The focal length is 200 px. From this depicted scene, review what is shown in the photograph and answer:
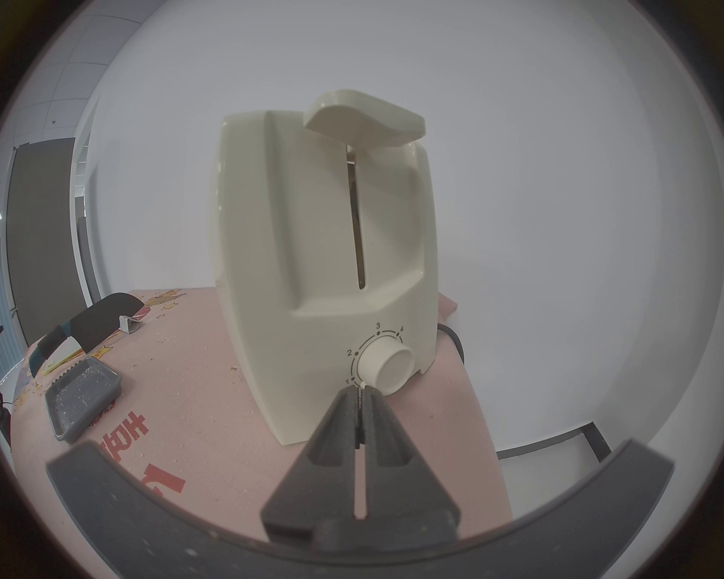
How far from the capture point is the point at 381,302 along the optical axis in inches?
3.75

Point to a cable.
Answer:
[453,342]

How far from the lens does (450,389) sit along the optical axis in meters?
0.124

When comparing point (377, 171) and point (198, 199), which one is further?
point (198, 199)

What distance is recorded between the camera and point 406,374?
3.86 inches

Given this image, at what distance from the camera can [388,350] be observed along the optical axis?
0.293 feet

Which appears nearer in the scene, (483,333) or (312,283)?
(312,283)

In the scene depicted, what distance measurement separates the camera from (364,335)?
0.091 meters

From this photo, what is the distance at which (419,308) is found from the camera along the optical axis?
115mm

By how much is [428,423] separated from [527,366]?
0.447 m

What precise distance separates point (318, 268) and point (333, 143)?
0.177 ft

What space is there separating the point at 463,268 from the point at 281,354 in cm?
34.8

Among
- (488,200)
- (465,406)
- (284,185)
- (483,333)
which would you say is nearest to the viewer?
(284,185)

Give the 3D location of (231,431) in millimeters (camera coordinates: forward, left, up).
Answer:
(94, 83, -91)

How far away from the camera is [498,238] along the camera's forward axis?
0.304 metres

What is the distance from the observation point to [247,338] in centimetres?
6.7

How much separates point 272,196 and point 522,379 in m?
0.581

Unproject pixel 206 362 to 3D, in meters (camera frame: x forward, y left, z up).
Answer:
(0.158, 0.156, -0.074)
